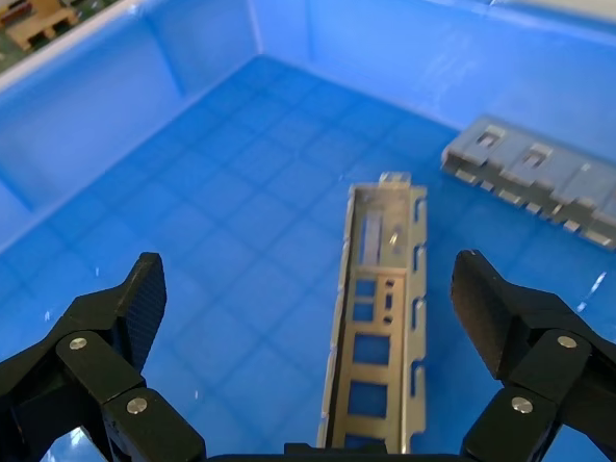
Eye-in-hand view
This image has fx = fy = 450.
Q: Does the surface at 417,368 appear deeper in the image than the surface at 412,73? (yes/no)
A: No.
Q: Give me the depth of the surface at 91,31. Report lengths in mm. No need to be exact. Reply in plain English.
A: The z-distance from the camera to the surface at 91,31 is 246 millimetres.
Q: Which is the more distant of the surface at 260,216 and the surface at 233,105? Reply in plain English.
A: Between the surface at 260,216 and the surface at 233,105, the greater distance from the camera belongs to the surface at 233,105.
